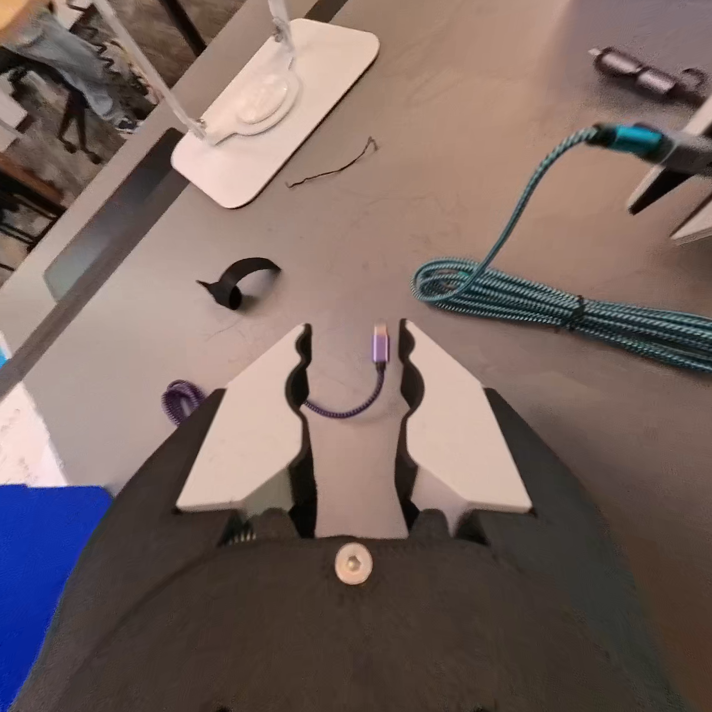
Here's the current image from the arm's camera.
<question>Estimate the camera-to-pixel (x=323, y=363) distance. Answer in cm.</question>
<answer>22.1</answer>
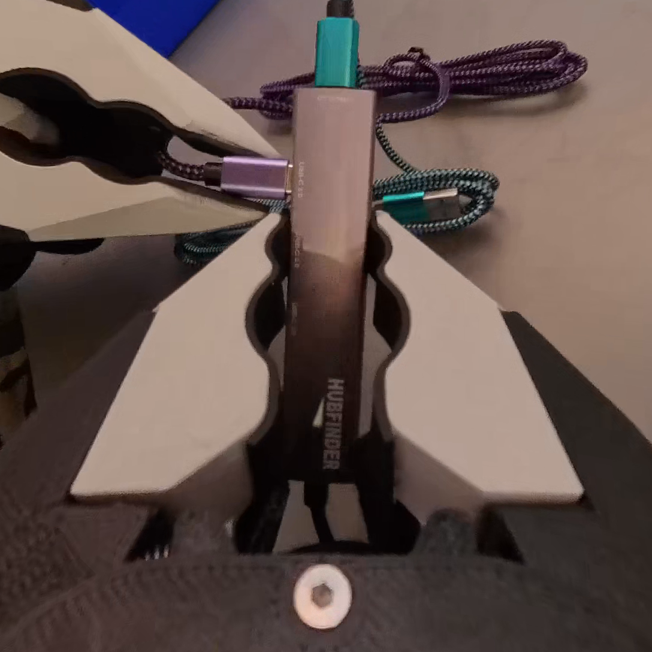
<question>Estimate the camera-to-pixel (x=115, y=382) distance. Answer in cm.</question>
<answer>8.0</answer>
